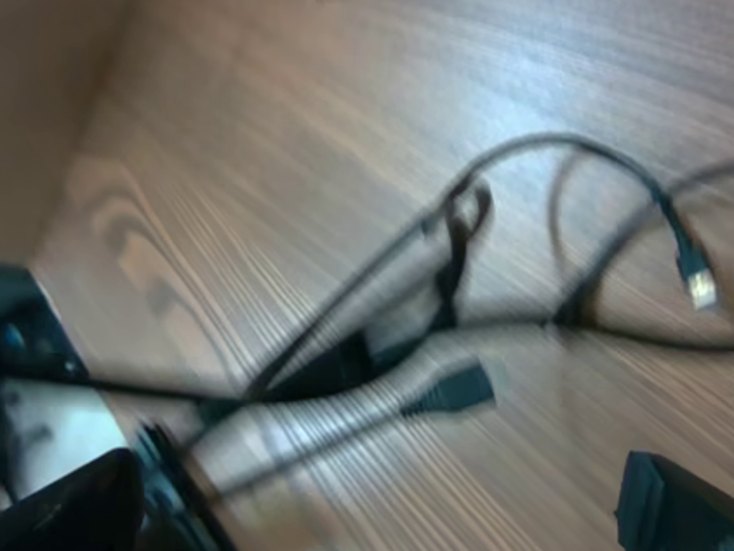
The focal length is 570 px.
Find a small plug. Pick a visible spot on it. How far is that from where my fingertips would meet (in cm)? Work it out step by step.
Where the fingertips would meet: pixel (388, 480), depth ≈ 9.5 cm
Small plug: pixel (694, 266), depth ≈ 31.4 cm
Forward = object depth − fingertip depth = 31.4 − 9.5 = 21.9 cm
Right of the fingertips ≈ 17.1 cm
Down from the fingertips ≈ -3.8 cm
Total distance = √(forward² + right² + down²) = √(21.9² + 17.1² + (-3.8)²) = 28.0 cm
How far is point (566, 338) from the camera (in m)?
0.354
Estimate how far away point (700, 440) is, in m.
0.305
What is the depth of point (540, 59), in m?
0.383
